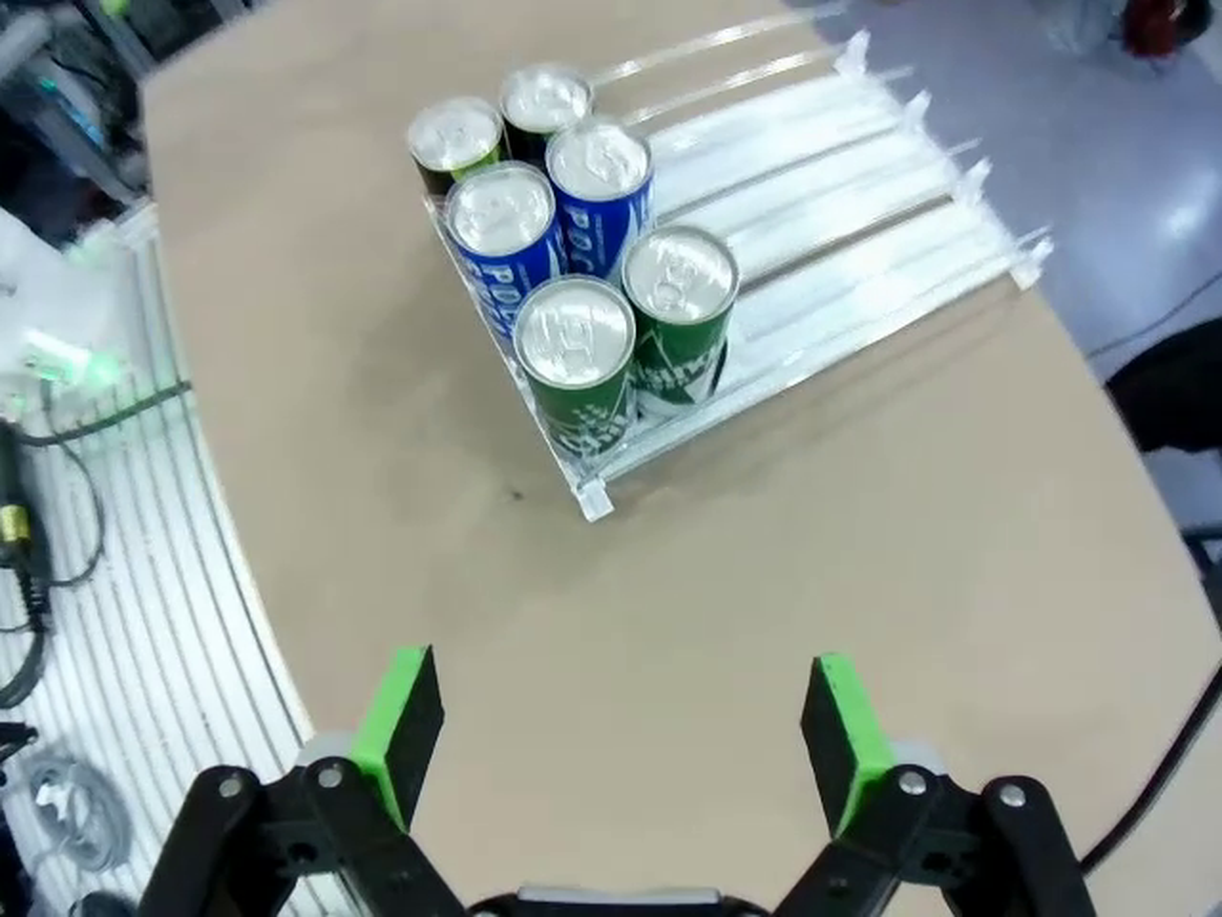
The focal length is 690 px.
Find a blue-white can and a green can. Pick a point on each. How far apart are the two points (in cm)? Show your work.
Blue-white can: pixel (600, 167), depth ≈ 30.7 cm
Green can: pixel (575, 333), depth ≈ 28.8 cm
Gap across the image ≈ 8.8 cm
Depth gap = 30.7 - 28.8 = 1.9 cm
Total distance = sqrt(gap across the image^2 + depth gap^2) = sqrt(8.8^2 + 1.9^2) = 9.0 cm
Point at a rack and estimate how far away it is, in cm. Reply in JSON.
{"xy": [854, 224], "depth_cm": 44.6}
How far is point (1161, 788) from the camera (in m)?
0.344
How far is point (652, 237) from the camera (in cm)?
29.7
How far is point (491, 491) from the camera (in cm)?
42.1
